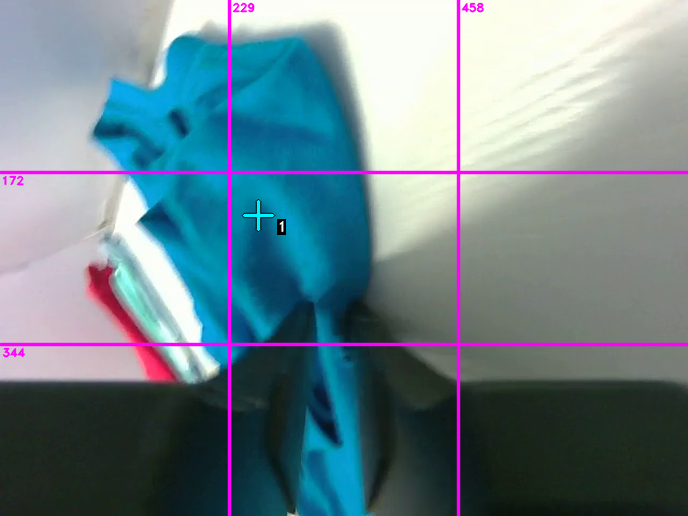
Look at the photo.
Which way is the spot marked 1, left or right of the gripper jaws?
left
